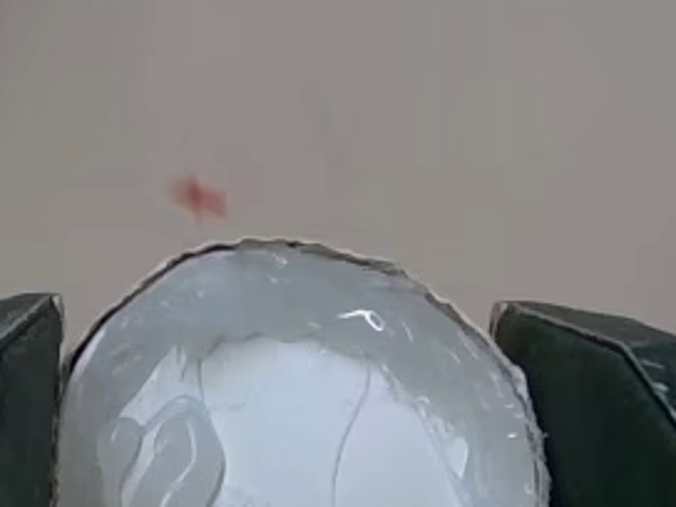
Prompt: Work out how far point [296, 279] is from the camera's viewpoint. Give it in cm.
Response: 10.7 cm

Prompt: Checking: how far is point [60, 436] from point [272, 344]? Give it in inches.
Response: 1.0 in

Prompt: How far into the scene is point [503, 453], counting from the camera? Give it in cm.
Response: 9.6 cm

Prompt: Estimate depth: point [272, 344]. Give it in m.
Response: 0.104 m

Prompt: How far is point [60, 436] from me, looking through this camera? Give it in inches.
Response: 3.9 in

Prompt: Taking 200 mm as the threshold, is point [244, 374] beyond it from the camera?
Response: no

